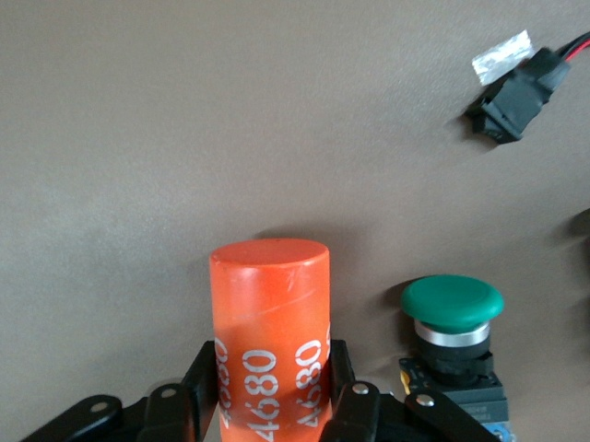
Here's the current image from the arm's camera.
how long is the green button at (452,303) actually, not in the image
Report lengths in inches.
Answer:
That's around 1.5 in.
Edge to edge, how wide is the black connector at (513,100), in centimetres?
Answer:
Around 2.0 cm across.
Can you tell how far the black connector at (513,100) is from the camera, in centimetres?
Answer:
I'd estimate 13.8 cm.
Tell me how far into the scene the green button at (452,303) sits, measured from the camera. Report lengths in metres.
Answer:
It's roughly 0.141 m from the lens.
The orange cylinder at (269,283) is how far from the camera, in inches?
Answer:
Roughly 4.5 in from the viewpoint.
